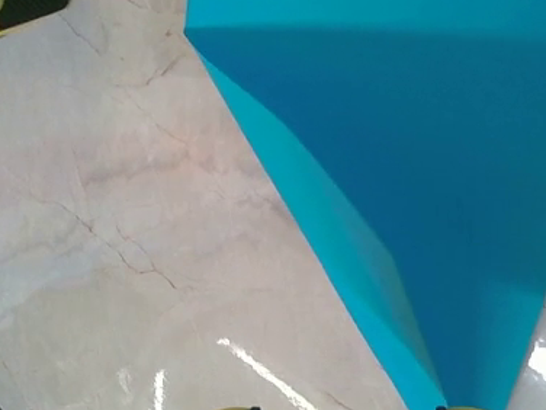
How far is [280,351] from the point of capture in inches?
6.62

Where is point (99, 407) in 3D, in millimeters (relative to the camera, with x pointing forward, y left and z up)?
(253, 74, -88)

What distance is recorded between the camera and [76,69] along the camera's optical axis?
0.22m

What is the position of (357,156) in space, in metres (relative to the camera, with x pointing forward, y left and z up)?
(0.136, -0.021, 0.012)

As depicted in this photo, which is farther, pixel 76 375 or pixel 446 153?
pixel 76 375

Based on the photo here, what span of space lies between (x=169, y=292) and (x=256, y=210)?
56mm

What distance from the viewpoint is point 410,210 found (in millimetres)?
128

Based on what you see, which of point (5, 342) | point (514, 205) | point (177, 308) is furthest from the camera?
point (5, 342)

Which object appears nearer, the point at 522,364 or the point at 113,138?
the point at 522,364

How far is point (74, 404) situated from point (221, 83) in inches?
7.06

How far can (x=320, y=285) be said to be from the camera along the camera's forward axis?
153 millimetres

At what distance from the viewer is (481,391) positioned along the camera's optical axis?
0.12m

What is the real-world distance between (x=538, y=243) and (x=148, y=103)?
130mm

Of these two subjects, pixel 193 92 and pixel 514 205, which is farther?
pixel 193 92

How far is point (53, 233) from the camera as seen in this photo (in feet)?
0.83

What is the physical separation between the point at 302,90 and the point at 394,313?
0.06 metres

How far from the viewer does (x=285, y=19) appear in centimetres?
14.5

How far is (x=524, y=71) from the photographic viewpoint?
0.347 feet

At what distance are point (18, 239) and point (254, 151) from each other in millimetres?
163

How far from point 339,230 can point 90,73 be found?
11.7 centimetres

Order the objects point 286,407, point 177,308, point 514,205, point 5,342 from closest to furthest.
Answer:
1. point 514,205
2. point 286,407
3. point 177,308
4. point 5,342

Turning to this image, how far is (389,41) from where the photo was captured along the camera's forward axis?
12.5 cm

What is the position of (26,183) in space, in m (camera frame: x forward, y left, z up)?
(0.259, 0.105, 0.009)
